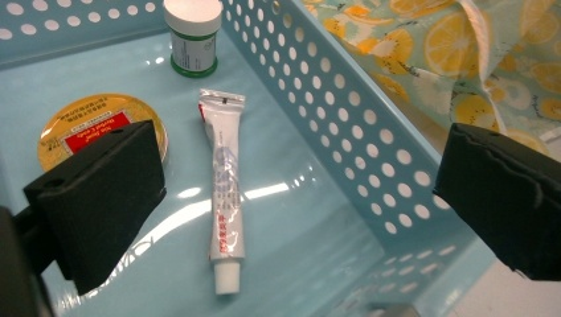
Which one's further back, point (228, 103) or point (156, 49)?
point (156, 49)
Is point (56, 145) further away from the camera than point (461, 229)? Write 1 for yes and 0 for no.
1
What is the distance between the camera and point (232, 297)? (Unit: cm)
16.8 centimetres
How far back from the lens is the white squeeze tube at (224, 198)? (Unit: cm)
17.6 centimetres
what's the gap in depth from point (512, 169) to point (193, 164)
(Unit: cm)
14.0 centimetres
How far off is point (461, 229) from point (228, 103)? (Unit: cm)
16.8 centimetres
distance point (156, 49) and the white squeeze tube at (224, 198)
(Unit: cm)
15.9 centimetres
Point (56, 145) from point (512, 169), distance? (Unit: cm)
21.3 centimetres
